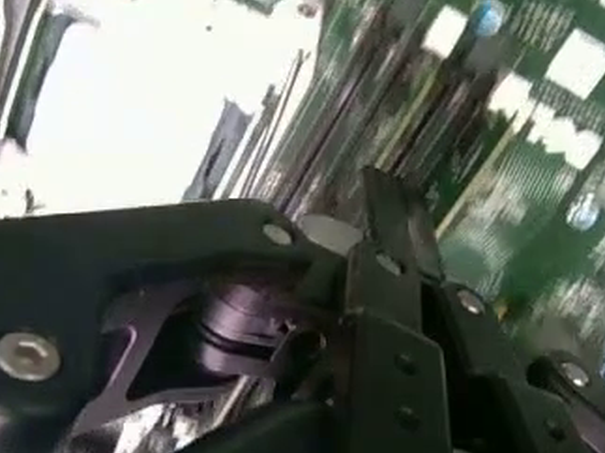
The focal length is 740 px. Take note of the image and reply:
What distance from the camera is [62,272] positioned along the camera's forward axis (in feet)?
0.281

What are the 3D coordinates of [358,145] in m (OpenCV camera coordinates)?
(0.015, -0.022, 0.198)

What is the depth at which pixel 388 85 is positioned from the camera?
0.189m

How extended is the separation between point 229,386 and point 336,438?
3.1 cm

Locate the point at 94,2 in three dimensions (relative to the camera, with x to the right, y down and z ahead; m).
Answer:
(-0.050, -0.054, 0.182)

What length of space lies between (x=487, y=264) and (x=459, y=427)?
4.52 inches

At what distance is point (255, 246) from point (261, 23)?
89 mm

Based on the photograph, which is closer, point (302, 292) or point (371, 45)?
point (302, 292)

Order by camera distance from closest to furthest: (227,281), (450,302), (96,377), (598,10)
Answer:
(96,377)
(227,281)
(450,302)
(598,10)

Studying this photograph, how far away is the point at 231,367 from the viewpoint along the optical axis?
10.8 centimetres

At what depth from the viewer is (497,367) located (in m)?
0.110

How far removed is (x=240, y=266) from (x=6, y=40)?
117 millimetres

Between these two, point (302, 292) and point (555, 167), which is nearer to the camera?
point (302, 292)

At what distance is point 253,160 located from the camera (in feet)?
0.657

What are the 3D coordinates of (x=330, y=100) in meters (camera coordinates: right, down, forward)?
(0.007, -0.033, 0.193)

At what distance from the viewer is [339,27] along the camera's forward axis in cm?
18.5

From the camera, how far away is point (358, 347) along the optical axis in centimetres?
9.3

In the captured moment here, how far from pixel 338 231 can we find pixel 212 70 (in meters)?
0.068

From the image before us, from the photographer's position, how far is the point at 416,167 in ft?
0.653

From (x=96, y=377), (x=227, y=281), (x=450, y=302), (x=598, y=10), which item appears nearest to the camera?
(x=96, y=377)

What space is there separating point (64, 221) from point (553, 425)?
6.8 centimetres

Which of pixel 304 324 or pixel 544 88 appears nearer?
pixel 304 324

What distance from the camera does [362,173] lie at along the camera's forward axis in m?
0.160
